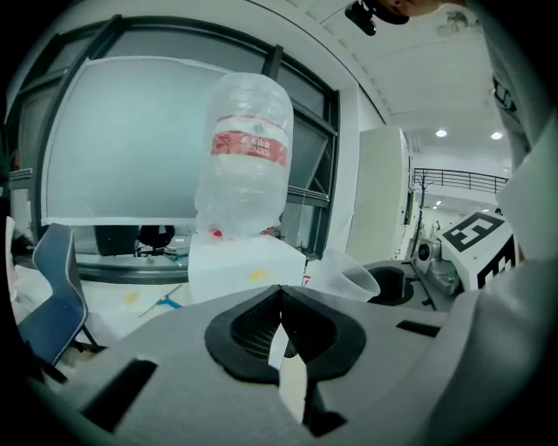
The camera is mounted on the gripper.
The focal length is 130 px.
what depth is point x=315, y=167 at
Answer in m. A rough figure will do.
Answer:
1.51 metres.
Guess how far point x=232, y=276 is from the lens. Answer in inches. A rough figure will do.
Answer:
10 inches.
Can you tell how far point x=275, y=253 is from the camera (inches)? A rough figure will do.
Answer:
13 inches.
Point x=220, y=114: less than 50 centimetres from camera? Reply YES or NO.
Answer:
YES.
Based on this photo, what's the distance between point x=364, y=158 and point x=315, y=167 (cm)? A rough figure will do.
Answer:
57 centimetres.
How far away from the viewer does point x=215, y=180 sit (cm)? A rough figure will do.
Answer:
26 centimetres.
